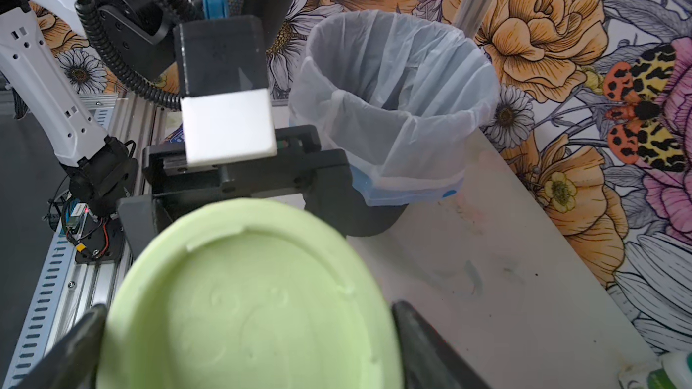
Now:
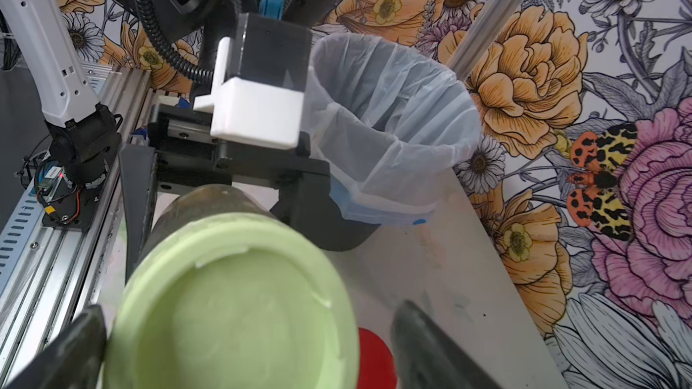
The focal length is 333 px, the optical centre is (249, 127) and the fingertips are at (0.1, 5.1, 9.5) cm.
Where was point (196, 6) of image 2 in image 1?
[166, 33]
